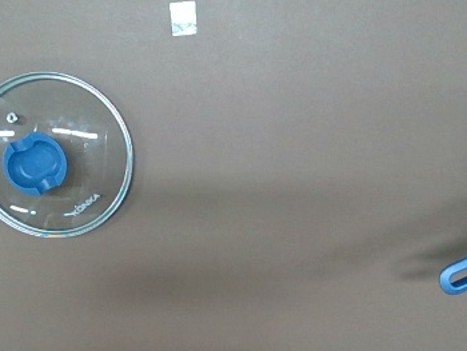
Would making a life-size cutout of the blue knob seen at (35,160) as large as the lid seen at (47,138) really is require scaling it up?
Answer: yes
If you stood opposite the camera facing the lens, which side is the lid seen at (47,138) on, right or left?
Answer: right
